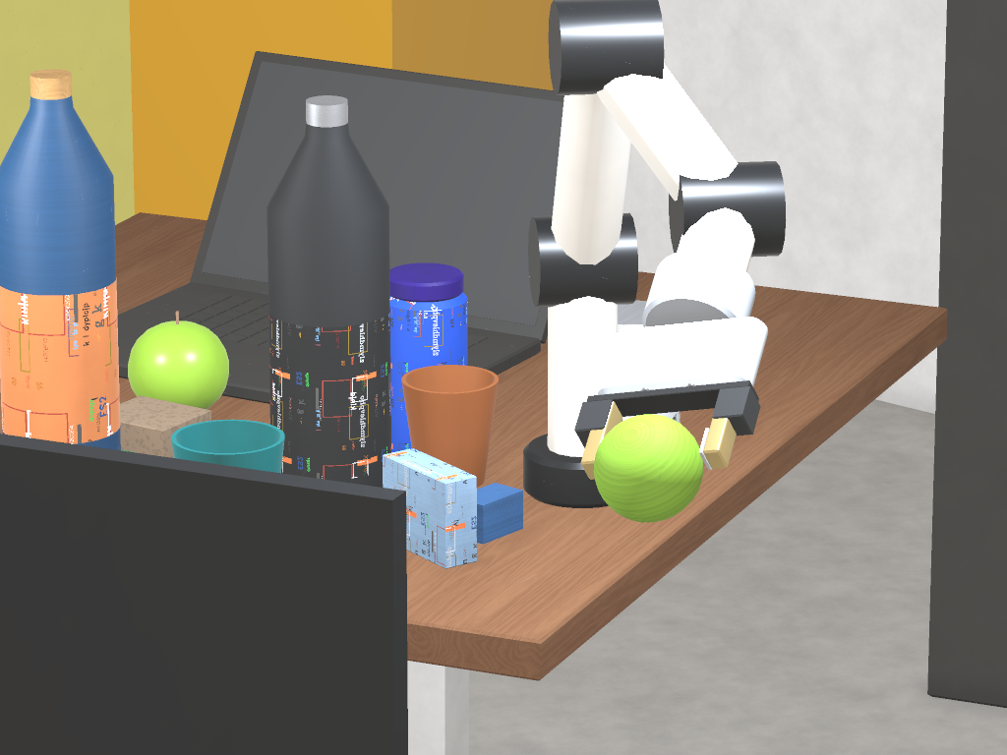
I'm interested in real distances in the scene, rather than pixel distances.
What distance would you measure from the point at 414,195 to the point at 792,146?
275.3cm

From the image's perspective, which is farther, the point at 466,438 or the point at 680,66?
the point at 680,66

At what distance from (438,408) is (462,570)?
181 millimetres

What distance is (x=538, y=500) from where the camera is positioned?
3.461m

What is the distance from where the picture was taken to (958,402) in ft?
17.676

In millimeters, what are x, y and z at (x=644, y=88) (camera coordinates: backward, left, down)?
(-3252, -98, -201)

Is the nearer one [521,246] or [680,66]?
[521,246]

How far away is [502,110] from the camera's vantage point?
3.890m

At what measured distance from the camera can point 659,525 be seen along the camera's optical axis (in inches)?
134.16

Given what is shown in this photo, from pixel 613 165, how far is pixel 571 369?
178 mm

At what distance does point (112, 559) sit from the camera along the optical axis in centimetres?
299.2

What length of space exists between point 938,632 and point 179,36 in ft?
3.714

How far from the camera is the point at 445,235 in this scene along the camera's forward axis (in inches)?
152.71

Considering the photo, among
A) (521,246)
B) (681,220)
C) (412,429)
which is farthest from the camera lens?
(521,246)

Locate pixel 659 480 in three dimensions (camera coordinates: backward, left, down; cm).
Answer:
(-309.2, -10.3, 6.8)

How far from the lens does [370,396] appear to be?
3.376 meters

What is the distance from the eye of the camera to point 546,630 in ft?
10.495
